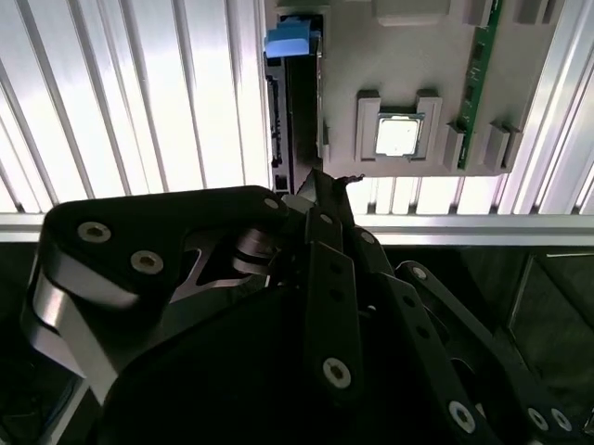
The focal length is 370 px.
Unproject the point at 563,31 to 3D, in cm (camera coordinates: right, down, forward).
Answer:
(19.8, -14.0, 26.9)

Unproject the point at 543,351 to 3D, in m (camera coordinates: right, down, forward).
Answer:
(1.031, 0.547, 1.513)

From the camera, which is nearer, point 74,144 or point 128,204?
point 128,204

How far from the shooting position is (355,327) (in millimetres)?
77

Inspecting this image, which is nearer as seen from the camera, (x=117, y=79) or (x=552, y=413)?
(x=552, y=413)

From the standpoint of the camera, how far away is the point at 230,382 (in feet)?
0.206

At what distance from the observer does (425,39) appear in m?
0.271

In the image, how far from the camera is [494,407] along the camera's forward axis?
0.086 meters

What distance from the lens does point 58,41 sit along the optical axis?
0.943 feet

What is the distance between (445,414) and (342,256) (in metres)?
0.046

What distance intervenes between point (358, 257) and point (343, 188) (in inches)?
1.75

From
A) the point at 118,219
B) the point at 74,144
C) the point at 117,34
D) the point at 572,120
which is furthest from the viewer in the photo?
the point at 74,144

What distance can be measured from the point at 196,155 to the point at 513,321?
4.920 feet

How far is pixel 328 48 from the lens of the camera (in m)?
0.277

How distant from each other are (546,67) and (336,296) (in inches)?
11.95

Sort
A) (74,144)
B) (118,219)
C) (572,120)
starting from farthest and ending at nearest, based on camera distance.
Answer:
(74,144), (572,120), (118,219)

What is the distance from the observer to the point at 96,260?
6.9 centimetres

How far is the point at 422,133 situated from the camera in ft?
0.990

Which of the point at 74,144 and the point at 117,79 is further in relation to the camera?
the point at 74,144

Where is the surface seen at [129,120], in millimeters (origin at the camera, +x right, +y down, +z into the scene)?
(-146, -88, 321)

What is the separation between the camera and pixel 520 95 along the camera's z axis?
0.952 feet

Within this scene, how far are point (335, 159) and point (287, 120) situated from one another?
6.69 inches

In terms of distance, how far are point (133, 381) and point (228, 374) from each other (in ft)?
0.051
